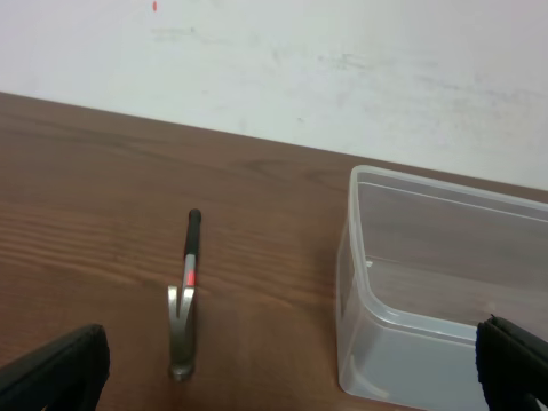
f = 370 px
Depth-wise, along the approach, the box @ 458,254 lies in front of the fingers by 25.3 cm.
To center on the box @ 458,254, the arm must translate right.
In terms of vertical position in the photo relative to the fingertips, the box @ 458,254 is further up.
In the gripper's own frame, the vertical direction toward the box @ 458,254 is down.
